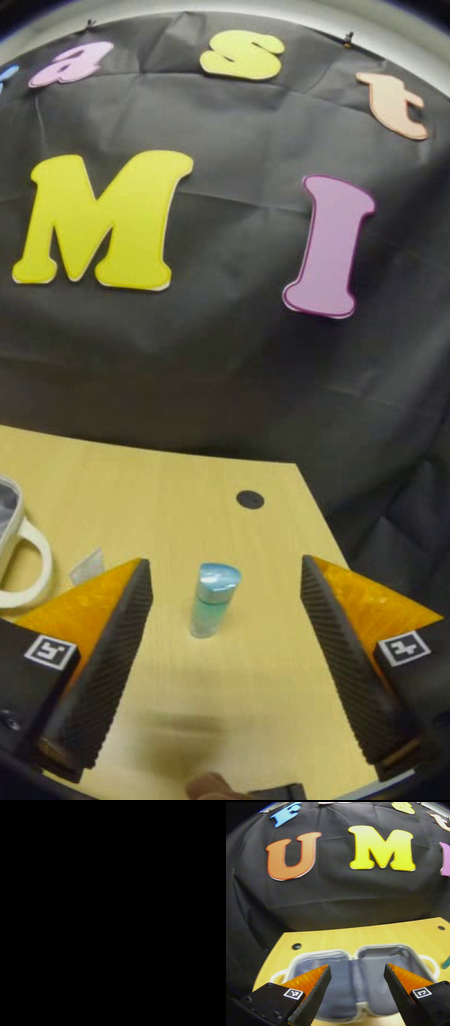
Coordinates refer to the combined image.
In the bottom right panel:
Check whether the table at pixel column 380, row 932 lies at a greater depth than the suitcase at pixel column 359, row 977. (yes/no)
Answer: Yes
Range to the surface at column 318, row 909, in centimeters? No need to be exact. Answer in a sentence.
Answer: Along the camera's viewing axis, the surface at column 318, row 909 is 54cm out.
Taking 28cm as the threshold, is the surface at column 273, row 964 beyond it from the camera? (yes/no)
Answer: Yes
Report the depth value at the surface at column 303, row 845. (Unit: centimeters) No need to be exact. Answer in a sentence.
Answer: From the viewpoint of this photo, the surface at column 303, row 845 is 42cm away.
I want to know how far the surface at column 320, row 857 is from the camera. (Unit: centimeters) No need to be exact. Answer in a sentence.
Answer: Seen from the camera, the surface at column 320, row 857 lies at a depth of 44cm.
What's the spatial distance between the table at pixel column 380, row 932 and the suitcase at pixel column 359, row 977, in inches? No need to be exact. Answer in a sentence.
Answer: The suitcase at pixel column 359, row 977 lies at a distance from the table at pixel column 380, row 932 of about 13in.
